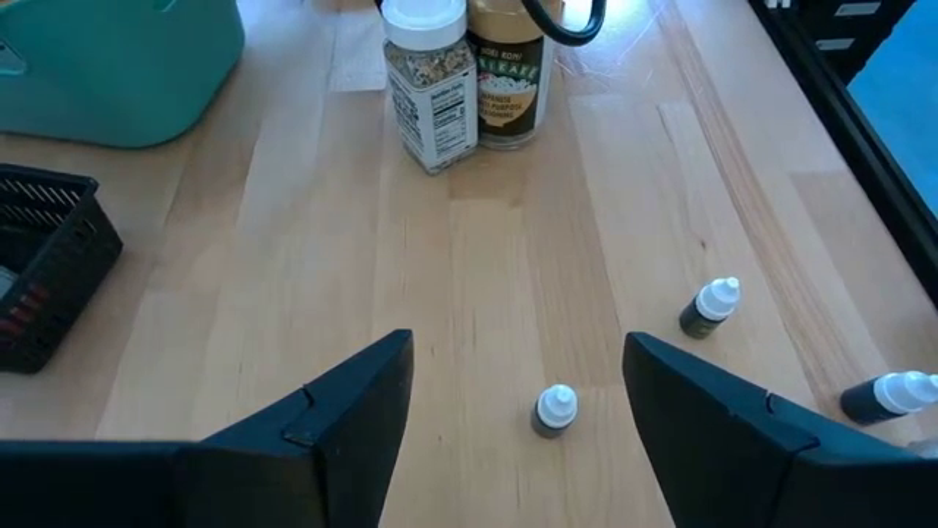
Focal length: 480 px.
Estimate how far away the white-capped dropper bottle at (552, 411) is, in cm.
21.9
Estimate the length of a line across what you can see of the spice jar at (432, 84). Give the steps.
Physical span ≈ 5.2 cm
Edge pixels: (391, 89), (475, 80)
Span in pixels = √((475 − 391)² + (89 − 80)²) = 84 px
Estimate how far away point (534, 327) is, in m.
0.271
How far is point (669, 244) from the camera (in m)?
0.299
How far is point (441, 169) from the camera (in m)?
0.328
